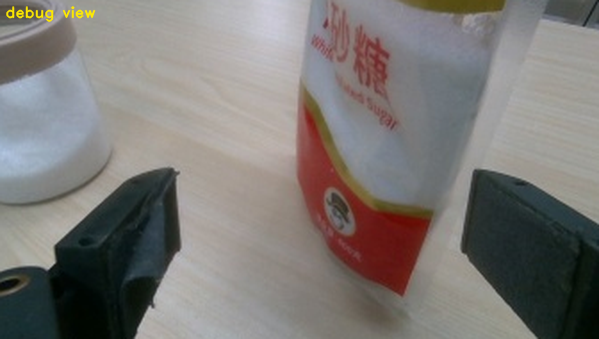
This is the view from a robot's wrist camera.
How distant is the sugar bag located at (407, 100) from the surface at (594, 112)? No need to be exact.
27 centimetres.
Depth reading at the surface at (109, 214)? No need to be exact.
7 centimetres.
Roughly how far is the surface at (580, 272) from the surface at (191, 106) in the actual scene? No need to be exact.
27 centimetres.
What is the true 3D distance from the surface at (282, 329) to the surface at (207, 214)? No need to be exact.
8 centimetres.
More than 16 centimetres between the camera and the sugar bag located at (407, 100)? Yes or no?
No.
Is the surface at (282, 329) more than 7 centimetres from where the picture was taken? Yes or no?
Yes.
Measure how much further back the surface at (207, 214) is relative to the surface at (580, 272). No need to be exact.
15 centimetres.
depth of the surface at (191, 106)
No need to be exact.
29 centimetres.
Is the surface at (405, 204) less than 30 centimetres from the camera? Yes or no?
Yes.
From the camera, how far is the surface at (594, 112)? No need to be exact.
31 centimetres.
